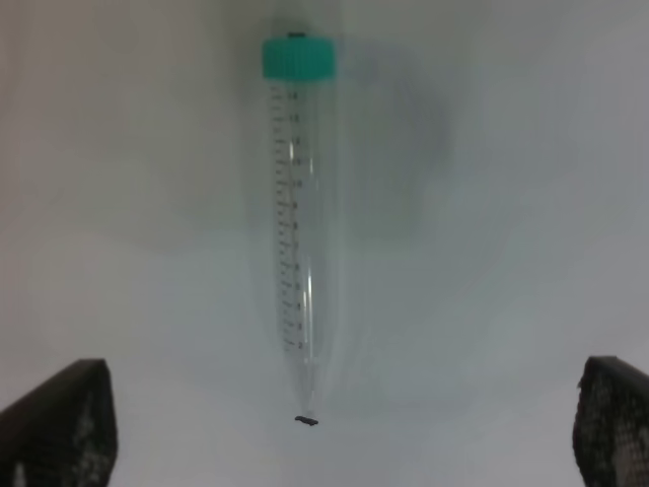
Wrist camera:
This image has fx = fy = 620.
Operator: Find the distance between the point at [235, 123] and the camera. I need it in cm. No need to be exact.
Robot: 18 cm
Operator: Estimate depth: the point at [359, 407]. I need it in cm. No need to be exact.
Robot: 20 cm
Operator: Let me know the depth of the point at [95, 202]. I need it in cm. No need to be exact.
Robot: 19 cm
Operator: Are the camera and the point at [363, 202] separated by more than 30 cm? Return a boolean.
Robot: false
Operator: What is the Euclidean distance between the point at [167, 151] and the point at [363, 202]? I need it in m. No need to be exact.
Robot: 0.06 m
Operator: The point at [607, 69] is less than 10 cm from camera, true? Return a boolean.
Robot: false
